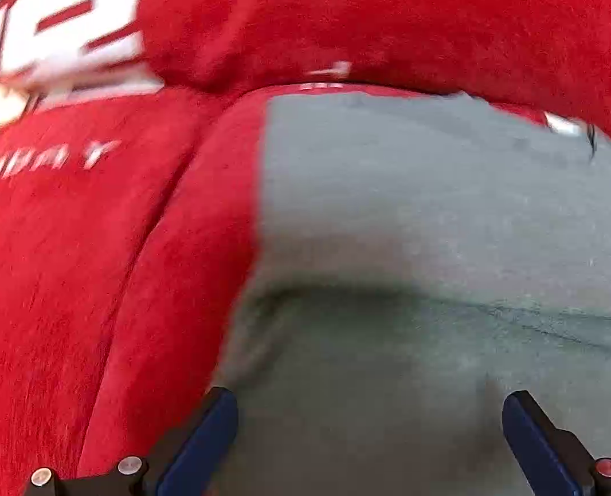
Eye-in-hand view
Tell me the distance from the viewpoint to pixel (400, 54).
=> 25.4 cm
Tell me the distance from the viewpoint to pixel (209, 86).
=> 31.2 cm
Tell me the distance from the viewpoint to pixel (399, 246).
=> 16.7 cm
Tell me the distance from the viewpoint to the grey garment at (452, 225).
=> 17.4 cm
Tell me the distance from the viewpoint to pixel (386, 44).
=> 24.9 cm
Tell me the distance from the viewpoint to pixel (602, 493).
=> 4.4 cm
